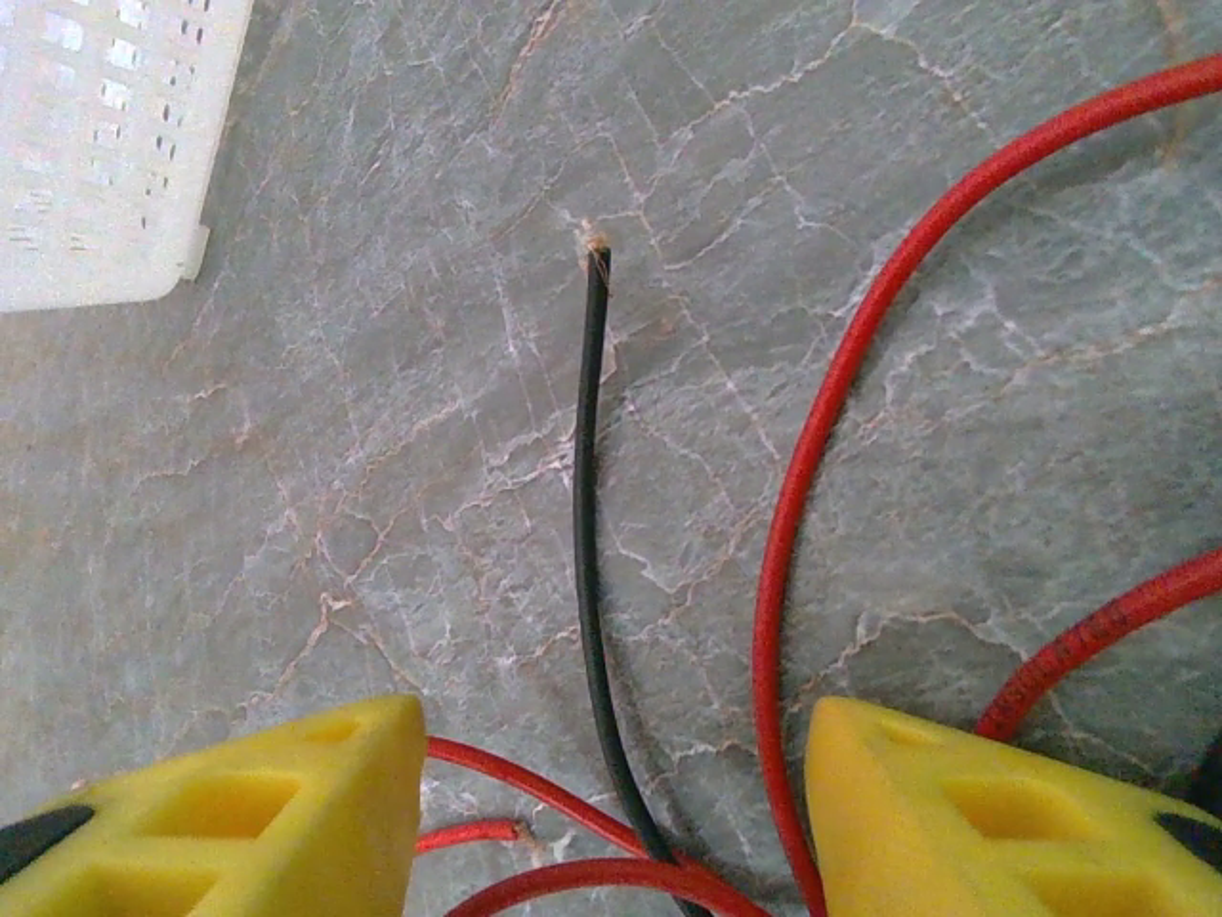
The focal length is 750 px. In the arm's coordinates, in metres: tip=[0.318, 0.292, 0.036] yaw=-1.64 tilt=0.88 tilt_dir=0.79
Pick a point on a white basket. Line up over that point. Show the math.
White basket: at (117, 86)
Spot straight below the gripper: (717, 701)
Offset right in the picture ~ -0.159 m
Offset up in the picture ~ 0.139 m
Picture right, in the arm's axes = (cos(yaw), sin(yaw)) = (cos(-1.64), sin(-1.64)) = (-0.069, -0.998)
Picture up, in the arm's axes = (-sin(yaw), cos(yaw)) = (0.998, -0.069)
Move = offset right * picture right + offset up * picture up = -0.159 * (-0.069, -0.998) + 0.139 * (0.998, -0.069) = (0.150, 0.149) m
Goal = tip + move = (0.318, 0.292) + (0.150, 0.149) = (0.468, 0.441) m
Distance to move = sqrt(0.150**2 + 0.149**2) = 0.211 m
Lined up before the move (within 0.02 m)? 0.211 >= 0.02, so no
